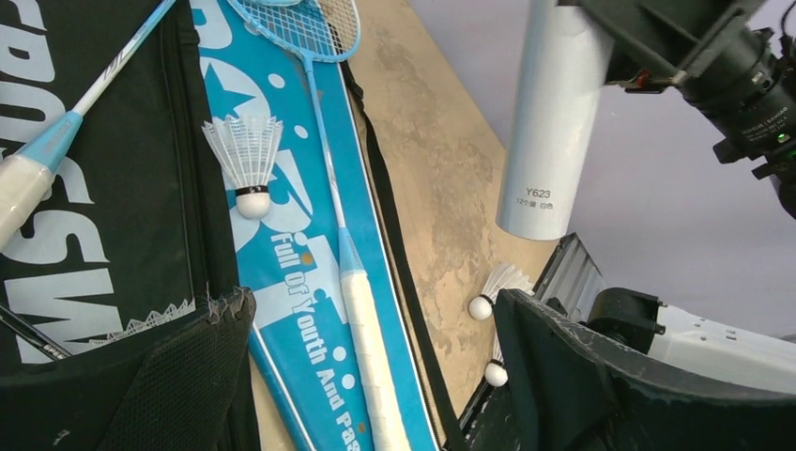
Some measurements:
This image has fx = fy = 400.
From the camera's view, relative to the black cover at (125, 232), the blue cover at (255, 82) is on the right.
direction to move the black cover at (125, 232) to reach the white-wrapped racket handle at (360, 290), left or right: right
Looking at the gripper, you'd find the white feather shuttlecock at (244, 136) off to the left in this shot.
